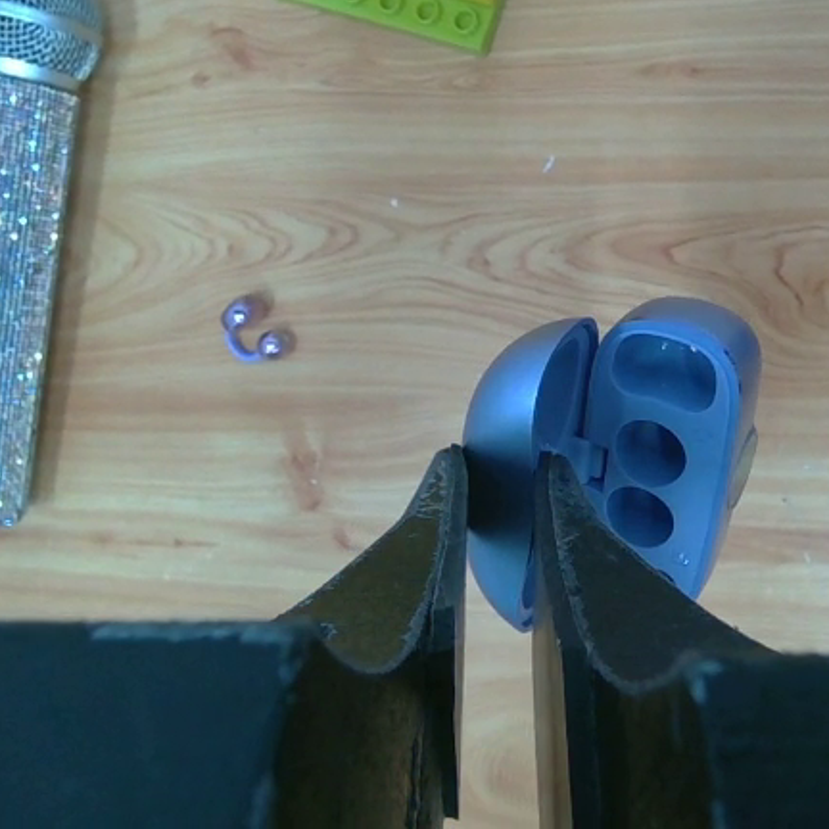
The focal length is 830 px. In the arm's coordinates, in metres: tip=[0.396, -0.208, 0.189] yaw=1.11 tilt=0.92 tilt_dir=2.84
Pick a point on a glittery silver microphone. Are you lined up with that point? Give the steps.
Glittery silver microphone: pixel (31, 12)
Spot straight below the gripper: (596, 430)
Offset right in the image ≈ -0.214 m
Offset up in the image ≈ 0.157 m
Image right, in the arm's axes = (cos(yaw), sin(yaw)) = (cos(1.11), sin(1.11)) = (0.445, 0.896)
Image up, in the arm's axes = (-sin(yaw), cos(yaw)) = (-0.896, 0.445)
Move = offset right × image right + offset up × image up = -0.214 × (0.445, 0.896) + 0.157 × (-0.896, 0.445) = (-0.236, -0.122) m
Target = tip + move = (0.396, -0.208) + (-0.236, -0.122) = (0.160, -0.330) m
Distance to move = √((-0.236)² + (-0.122)²) = 0.266 m
Lined up (within 0.02 m)? 0.266 ≥ 0.02, so no
